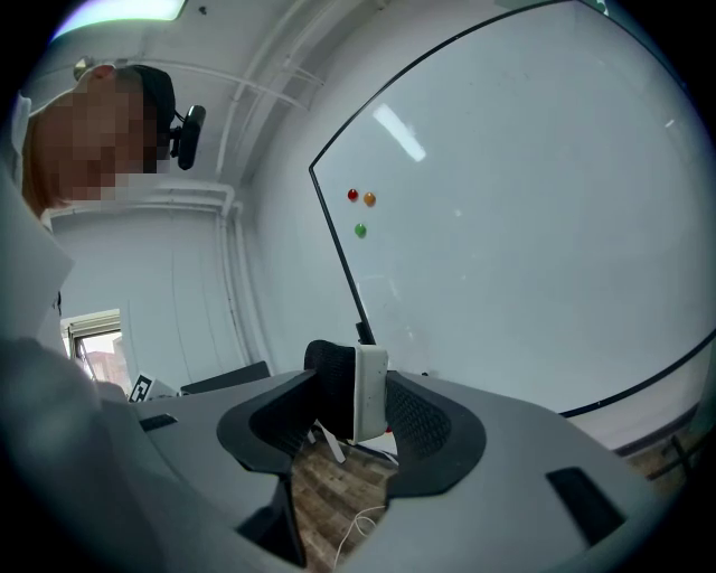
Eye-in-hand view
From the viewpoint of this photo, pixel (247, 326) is 5.0 ft away.
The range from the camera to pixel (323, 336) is 4.0 ft.
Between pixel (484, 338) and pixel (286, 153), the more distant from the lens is pixel (286, 153).
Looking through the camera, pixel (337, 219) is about 1.6 ft away.
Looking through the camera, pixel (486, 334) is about 0.9 ft away.
